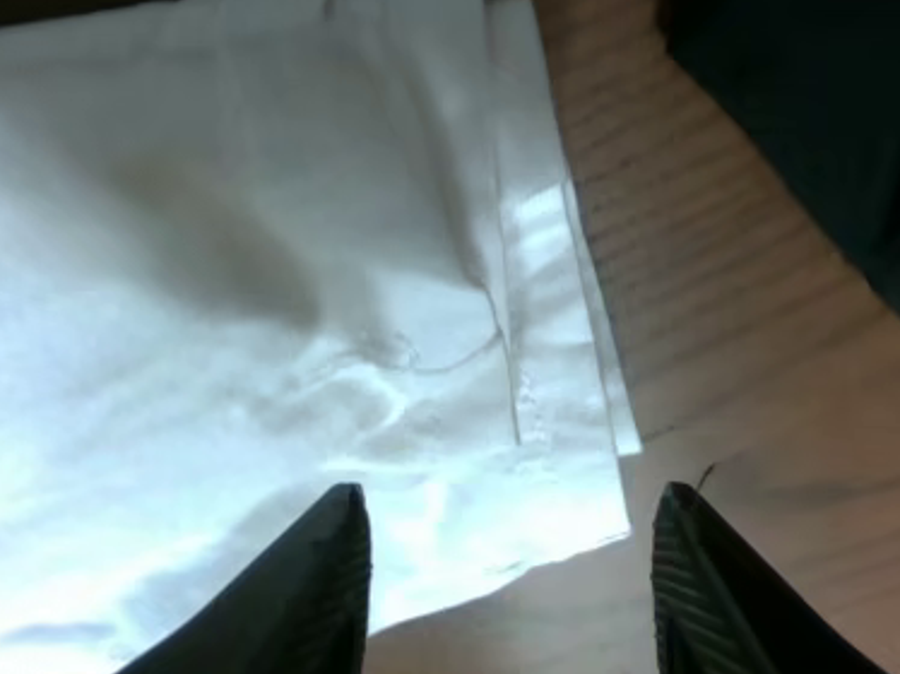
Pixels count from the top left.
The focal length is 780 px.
As far as I can tell, the white cloth at <217, 164> is 0.106 m from the camera.
To be in line with the white cloth at <217, 164>, the fingertips should slide 0.040 m left.
